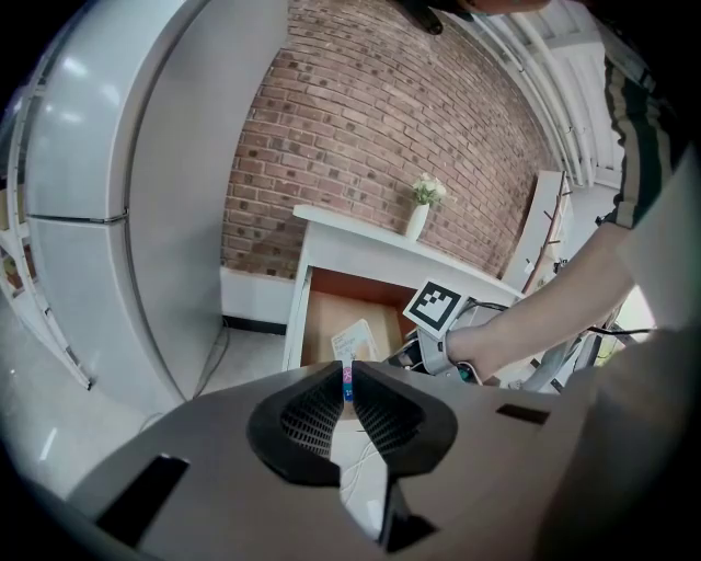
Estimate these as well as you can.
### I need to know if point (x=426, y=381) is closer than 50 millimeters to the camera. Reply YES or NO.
NO

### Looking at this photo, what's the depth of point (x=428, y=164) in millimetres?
736

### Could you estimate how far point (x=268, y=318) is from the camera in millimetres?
883

